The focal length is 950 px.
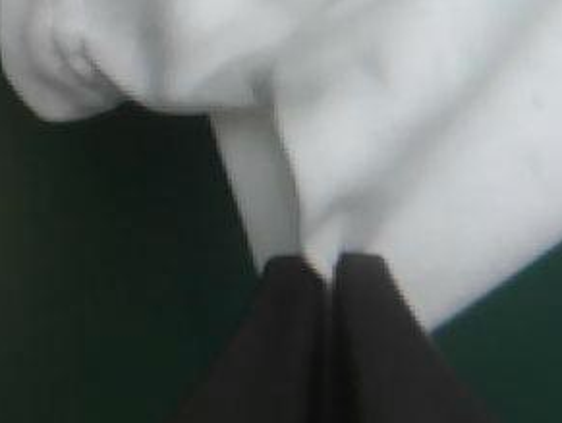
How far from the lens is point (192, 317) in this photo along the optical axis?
229 millimetres

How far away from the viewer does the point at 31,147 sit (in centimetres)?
21.5

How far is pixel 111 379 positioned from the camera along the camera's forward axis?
23.3 cm

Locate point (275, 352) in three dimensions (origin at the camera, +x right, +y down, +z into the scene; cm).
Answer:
(0.0, 1.3, 9.4)

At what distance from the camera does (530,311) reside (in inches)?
9.06

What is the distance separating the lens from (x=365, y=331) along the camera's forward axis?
97 millimetres

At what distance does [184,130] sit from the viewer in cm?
21.5

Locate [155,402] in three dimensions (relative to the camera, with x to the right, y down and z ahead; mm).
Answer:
(-29, 44, 235)

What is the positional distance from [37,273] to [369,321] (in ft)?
0.46

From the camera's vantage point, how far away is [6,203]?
0.22 metres

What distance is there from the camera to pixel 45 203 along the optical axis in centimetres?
21.9

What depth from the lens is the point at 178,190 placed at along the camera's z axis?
8.65 inches

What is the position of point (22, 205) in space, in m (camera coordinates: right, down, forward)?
(-0.058, -0.002, 0.219)
